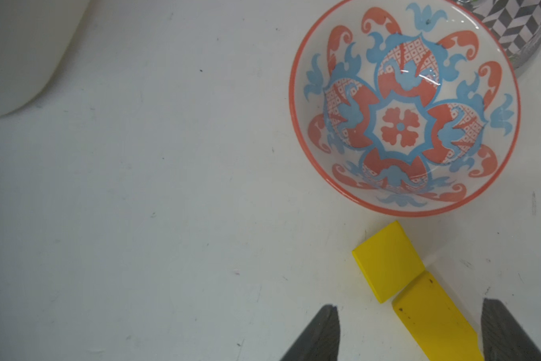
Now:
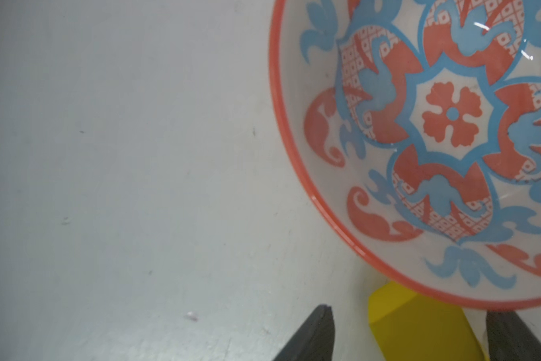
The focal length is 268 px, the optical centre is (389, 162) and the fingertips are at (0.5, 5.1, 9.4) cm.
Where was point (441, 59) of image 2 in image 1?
[390, 93]
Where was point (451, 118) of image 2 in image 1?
[399, 129]
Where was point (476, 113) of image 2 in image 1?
[416, 125]
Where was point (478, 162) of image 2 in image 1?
[419, 155]
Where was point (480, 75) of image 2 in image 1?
[416, 101]
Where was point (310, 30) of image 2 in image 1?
[308, 84]
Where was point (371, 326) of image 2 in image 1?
[355, 259]
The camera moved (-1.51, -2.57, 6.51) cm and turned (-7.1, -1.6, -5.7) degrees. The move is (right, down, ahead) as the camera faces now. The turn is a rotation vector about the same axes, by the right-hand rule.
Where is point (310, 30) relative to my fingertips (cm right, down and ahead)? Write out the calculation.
Same point in image 1: (308, 84)
Lens distortion: small, but non-square pixels can throw off triangulation
Depth by eye ≈ 7.8 cm
Right of the camera ≈ -2.3 cm
Down from the camera ≈ -3.6 cm
Offset = (right, down, depth) − fingertips = (-2.3, -3.6, 7.8) − (0.5, 5.1, 9.4) = (-2.8, -8.7, -1.6) cm
Between the fingers? no
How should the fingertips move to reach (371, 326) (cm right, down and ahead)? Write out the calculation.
Same point in image 1: (355, 259)
Lens distortion: small
Without the rotation = (355, 259) rotated by (7.1, 1.6, 5.7) degrees = (356, 219)
Parallax in y = 219 − 326 = -107 px
Pixels from centre = 219 − 162 = 57 px
Depth = (focal length × move down − pixels from centre × move ahead) / parallax = (268 × (-2.57) − 57 × 6.51) / (-107) = (-688.76 − 371.07) / (-107) = -1059.83 / (-107) = 9.9 cm
Right of the camera ≈ -0.7 cm
Down from the camera ≈ 5.7 cm
Offset = (right, down, depth) − fingertips = (-0.7, 5.7, 9.9) − (0.5, 5.1, 9.4) = (-1.2, 0.6, 0.5) cm
Between the fingers? yes
